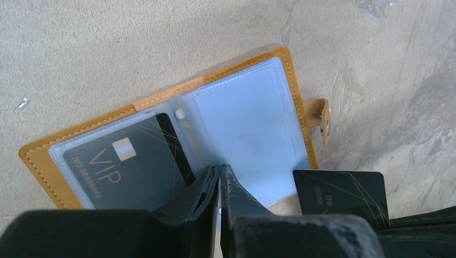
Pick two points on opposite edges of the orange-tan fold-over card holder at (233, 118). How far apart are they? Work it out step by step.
Actual size ~ 18.6 cm
Opposite edges: (57, 206), (328, 106)
Apparent size = sqrt((328 - 57)**2 + (206 - 106)**2) = 289 px
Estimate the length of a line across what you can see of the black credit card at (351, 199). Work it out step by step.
Actual size ~ 5.3 cm
Opposite edges: (299, 198), (386, 200)
Apparent size = sqrt((386 - 299)**2 + (200 - 198)**2) = 87 px
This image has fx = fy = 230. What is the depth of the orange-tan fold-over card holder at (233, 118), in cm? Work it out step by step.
Distance = focal length * actual size / apparent size = 230 * 18.6 / 289 = 14.8 cm
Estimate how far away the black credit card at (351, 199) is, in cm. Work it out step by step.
Distance = focal length * actual size / apparent size = 230 * 5.3 / 87 = 14.0 cm
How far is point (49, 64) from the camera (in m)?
0.11
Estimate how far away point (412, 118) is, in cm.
21.5
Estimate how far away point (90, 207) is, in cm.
13.2
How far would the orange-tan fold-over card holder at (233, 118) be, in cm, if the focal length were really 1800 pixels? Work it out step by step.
Distance = focal length * actual size / apparent size = 1800 * 18.6 / 289 = 115.8 cm
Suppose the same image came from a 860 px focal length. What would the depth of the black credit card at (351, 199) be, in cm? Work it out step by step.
Distance = focal length * actual size / apparent size = 860 * 5.3 / 87 = 52.4 cm
